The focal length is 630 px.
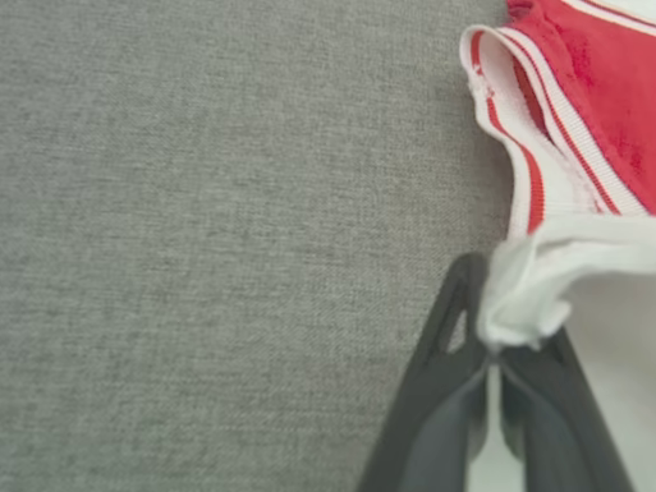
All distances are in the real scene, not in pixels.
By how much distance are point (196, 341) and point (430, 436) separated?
8.9 centimetres

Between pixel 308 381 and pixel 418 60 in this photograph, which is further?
pixel 418 60

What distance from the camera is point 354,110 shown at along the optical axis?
0.189 meters

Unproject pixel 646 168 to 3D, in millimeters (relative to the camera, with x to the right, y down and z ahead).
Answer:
(97, -24, 175)

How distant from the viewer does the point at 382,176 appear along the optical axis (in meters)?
0.175

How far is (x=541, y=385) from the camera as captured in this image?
0.237ft

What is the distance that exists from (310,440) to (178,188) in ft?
0.241

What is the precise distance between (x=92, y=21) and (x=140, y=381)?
118 mm

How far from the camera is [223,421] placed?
0.140 m

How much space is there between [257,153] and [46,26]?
0.078 meters

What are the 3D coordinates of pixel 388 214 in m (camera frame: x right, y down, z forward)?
(0.016, -0.009, 0.168)

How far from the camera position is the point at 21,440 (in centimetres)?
13.8

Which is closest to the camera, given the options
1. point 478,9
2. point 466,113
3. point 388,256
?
point 388,256

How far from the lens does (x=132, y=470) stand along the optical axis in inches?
5.30

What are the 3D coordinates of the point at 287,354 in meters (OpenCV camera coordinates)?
(-0.009, 0.024, 0.147)

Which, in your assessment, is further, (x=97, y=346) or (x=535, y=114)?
(x=535, y=114)

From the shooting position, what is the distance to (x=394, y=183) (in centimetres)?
17.4

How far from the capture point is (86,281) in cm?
15.6

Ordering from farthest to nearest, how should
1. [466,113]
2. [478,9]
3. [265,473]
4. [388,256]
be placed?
[478,9], [466,113], [388,256], [265,473]

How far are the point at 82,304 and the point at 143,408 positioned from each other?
0.029 metres

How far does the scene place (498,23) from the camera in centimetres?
22.0

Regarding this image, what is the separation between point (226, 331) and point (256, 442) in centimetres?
2.7

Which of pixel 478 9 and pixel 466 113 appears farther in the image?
pixel 478 9
